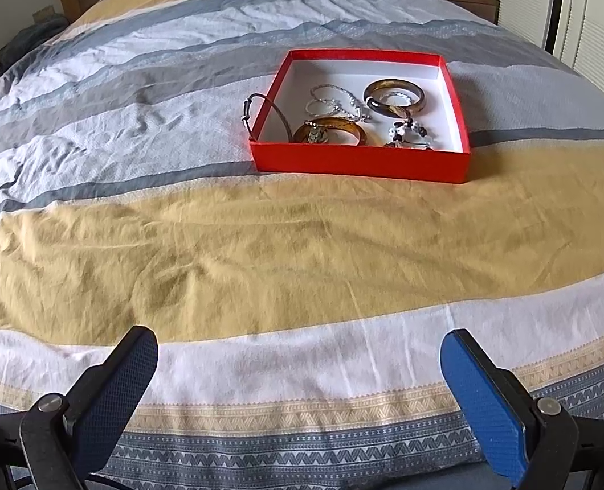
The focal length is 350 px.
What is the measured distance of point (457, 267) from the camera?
24.1 cm

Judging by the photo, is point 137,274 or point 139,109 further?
point 139,109

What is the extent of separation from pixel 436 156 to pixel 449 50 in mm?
345

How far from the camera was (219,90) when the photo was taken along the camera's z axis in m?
0.451

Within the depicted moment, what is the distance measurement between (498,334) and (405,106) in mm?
272

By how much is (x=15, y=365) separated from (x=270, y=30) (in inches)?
27.95

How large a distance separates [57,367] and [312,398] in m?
0.193

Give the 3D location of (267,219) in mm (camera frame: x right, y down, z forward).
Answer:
(-28, -21, 290)

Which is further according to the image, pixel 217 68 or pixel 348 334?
pixel 217 68

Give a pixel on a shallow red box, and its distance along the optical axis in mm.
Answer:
(360, 162), 307 mm

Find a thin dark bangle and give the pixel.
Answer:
(260,111)

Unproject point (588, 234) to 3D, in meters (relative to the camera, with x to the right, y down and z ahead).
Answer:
(0.258, -0.006, 0.238)

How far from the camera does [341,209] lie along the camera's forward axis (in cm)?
28.8

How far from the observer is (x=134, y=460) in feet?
0.575

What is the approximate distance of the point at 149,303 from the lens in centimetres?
25.0

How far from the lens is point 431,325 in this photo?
0.696 feet

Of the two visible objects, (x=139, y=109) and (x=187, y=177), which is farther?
(x=139, y=109)

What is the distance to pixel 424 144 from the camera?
33.1 cm

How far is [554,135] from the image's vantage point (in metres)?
0.322
